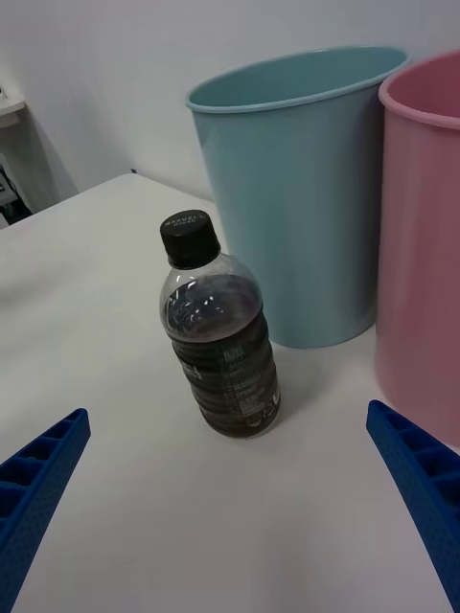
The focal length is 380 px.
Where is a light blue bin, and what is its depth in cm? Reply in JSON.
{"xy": [297, 192], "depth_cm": 25.8}
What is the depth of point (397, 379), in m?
0.280
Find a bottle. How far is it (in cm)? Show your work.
Position in the image: (220, 330)
Opposite edges: (166, 334), (263, 314)
Size in pixels = √((263 − 166)² + (334 − 314)²) = 99 px
Real size ≈ 6.3 cm
Depth = focal length × real size / size in pixels = 380 × 6.3 / 99 = 24.2 cm
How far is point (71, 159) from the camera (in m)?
1.222
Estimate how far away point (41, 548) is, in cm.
27.2
